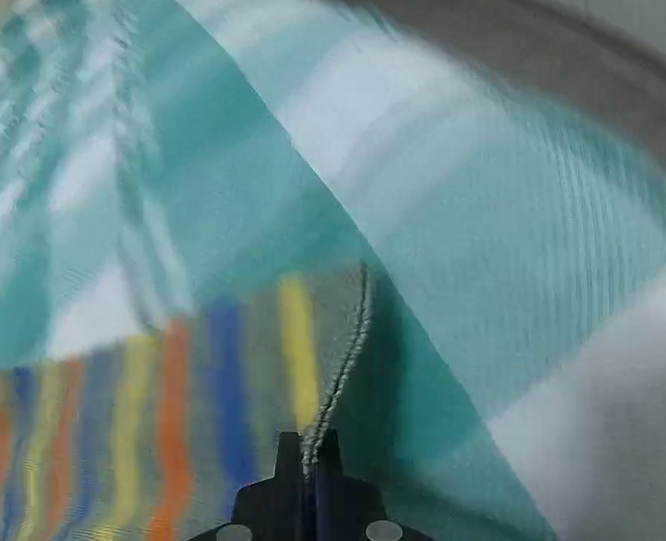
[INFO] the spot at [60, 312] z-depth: 23cm
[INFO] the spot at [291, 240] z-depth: 16cm
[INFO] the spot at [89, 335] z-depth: 20cm
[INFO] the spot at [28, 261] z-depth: 29cm
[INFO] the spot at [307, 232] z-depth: 16cm
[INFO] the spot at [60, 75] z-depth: 69cm
